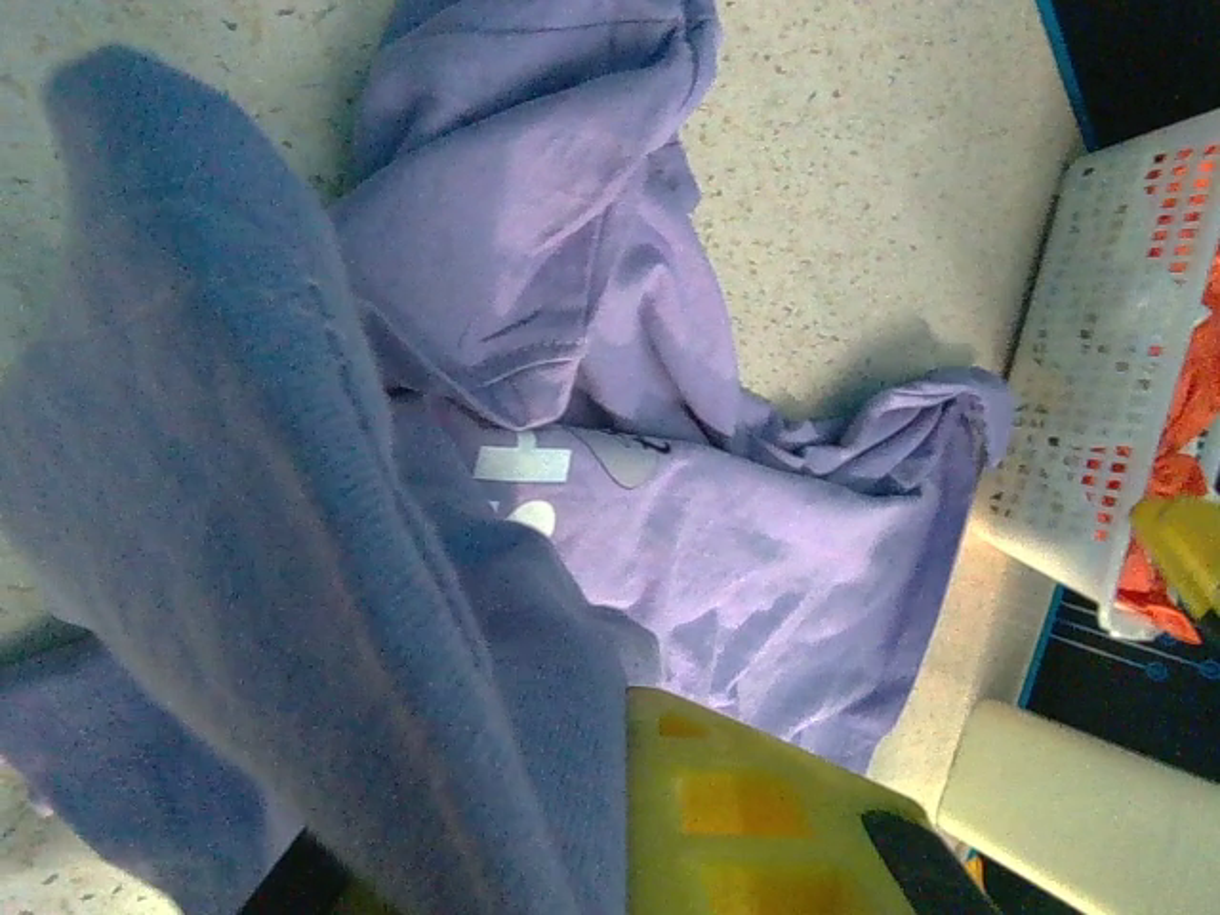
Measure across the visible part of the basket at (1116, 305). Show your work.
True span ≈ 29.3 cm
Opposite edges: (1066, 584), (1134, 140)
Span in the image = √((1134 - 1066)² + (584 - 140)²) = 449 px
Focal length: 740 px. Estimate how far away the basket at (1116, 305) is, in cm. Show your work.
Depth = focal length · true span / span in the image = 740 · 29.3 / 449 = 48.3 cm
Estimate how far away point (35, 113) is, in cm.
14.8
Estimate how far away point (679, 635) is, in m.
0.298
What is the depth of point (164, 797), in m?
0.177
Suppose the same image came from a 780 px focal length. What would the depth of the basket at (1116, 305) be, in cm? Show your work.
Depth = focal length · true span / span in the image = 780 · 29.3 / 449 = 50.9 cm
